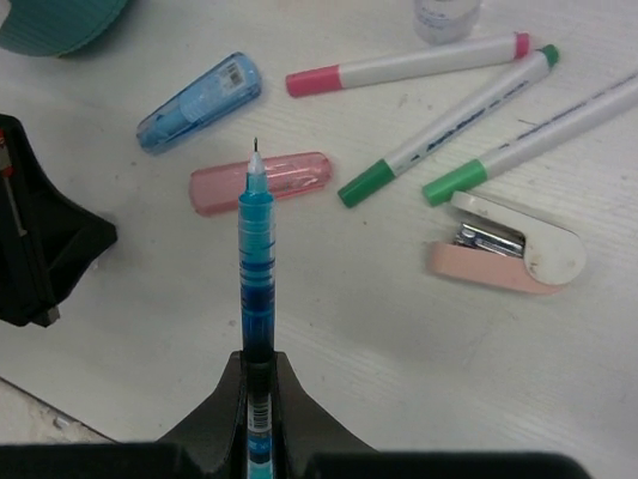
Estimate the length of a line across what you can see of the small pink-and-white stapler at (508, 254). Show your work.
Real size ≈ 3.5 cm
Edges: (498, 286), (522, 214)
Size in pixels = √((522 − 498)² + (286 − 214)²) = 76 px
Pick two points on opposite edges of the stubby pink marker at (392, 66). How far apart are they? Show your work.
Real size ≈ 12.3 cm
Edges: (286, 84), (531, 44)
Size in pixels = √((531 − 286)² + (84 − 44)²) = 248 px
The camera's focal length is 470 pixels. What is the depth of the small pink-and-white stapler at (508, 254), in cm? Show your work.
Distance from the camera = focal length × real size / size in pixels = 470 × 3.5 / 76 = 21.6 cm
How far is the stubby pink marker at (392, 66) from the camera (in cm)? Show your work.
Distance from the camera = focal length × real size / size in pixels = 470 × 12.3 / 248 = 23.3 cm
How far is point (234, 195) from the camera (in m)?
0.273
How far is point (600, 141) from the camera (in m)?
0.226
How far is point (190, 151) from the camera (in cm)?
29.3
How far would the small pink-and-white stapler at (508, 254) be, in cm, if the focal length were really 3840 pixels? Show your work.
Distance from the camera = focal length × real size / size in pixels = 3840 × 3.5 / 76 = 176.8 cm
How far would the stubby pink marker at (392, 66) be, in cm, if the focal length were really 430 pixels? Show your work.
Distance from the camera = focal length × real size / size in pixels = 430 × 12.3 / 248 = 21.3 cm
